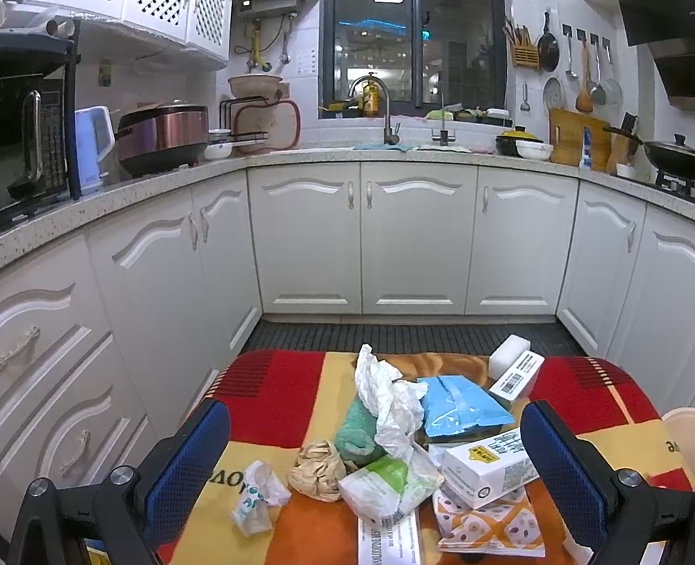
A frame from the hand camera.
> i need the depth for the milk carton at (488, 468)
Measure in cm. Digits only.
21.5
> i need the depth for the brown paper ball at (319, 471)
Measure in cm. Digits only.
25.0
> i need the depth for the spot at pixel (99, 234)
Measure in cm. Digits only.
53.6
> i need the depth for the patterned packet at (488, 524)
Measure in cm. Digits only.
18.8
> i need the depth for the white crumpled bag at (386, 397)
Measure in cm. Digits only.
25.1
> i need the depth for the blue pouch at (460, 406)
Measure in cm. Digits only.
29.8
